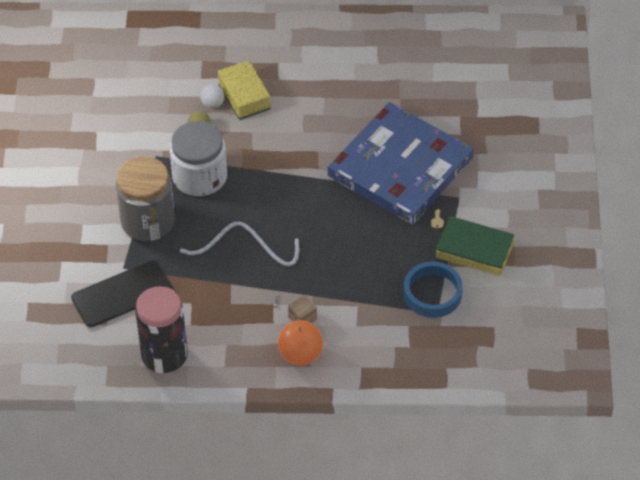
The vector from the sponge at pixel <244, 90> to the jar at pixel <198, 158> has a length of 0.21 m.
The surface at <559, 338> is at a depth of 3.47 m.
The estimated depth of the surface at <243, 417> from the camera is 4.33 m.
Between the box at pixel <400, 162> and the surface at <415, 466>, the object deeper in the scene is the surface at <415, 466>.
